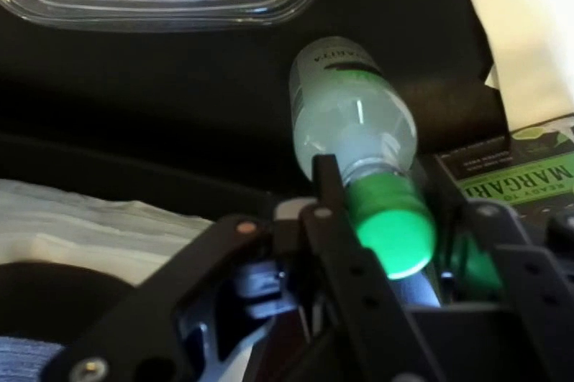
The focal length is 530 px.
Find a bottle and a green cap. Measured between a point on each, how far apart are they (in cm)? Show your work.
Bottle: pixel (352, 115), depth ≈ 18.9 cm
Green cap: pixel (390, 215), depth ≈ 14.4 cm
Difference across the image ≈ 2.9 cm
Depth difference = 18.9 - 14.4 = 4.5 cm
Distance = √(difference across the image² + depth difference²) = √(2.9² + 4.5²) = 5.4 cm
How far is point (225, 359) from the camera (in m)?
0.11
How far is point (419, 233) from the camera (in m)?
0.15
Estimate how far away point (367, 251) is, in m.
0.10
